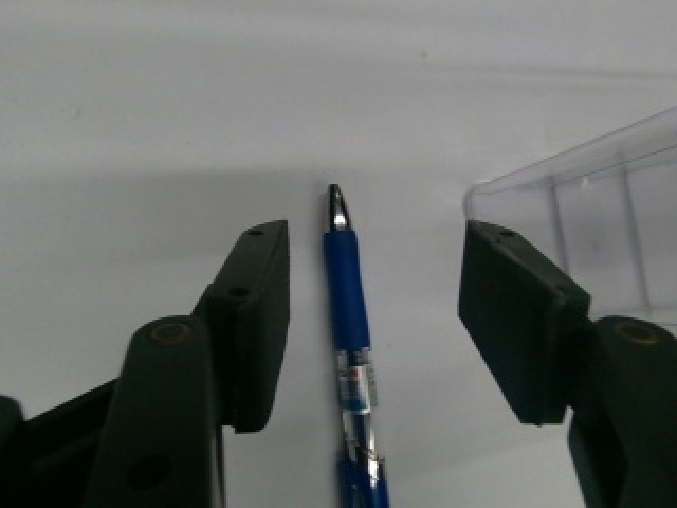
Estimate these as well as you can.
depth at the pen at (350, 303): 15 centimetres.
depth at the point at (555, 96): 19 centimetres.
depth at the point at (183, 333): 7 centimetres.
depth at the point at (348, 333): 15 centimetres.
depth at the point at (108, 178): 14 centimetres.
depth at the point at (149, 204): 14 centimetres.
